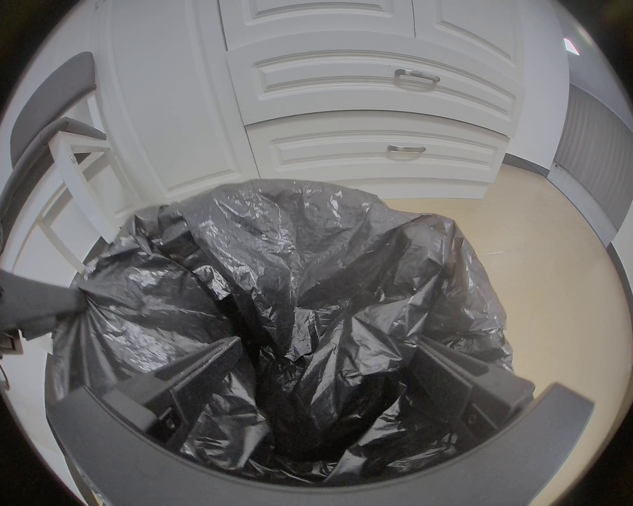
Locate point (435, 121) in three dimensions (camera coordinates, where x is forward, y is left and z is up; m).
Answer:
(0.306, -0.299, 0.333)

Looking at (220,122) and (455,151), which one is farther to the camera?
(455,151)

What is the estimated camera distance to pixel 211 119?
304 mm

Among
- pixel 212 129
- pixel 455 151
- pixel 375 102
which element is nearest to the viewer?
pixel 375 102

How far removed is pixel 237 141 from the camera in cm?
35.7

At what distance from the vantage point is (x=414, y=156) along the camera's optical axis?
390 millimetres

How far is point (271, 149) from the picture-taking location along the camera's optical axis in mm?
381

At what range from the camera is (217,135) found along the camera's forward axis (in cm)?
33.9

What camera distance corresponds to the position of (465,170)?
0.40 m

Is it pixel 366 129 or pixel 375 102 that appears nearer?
pixel 375 102

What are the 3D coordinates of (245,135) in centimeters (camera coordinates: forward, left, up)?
(34.9, 17.3, 28.8)

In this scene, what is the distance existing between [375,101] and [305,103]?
0.507ft

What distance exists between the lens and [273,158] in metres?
0.40

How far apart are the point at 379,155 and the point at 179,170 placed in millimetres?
576

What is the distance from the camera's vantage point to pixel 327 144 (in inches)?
14.88

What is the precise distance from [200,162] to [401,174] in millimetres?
569

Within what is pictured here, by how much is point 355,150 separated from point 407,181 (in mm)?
194

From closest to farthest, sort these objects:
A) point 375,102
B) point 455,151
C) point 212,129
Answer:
point 375,102
point 212,129
point 455,151

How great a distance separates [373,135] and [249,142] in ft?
1.01

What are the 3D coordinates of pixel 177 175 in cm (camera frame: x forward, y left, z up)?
(40.3, 42.2, 23.7)

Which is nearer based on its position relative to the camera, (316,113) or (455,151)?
(316,113)

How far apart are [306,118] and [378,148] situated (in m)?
0.19

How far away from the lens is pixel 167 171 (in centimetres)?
38.5
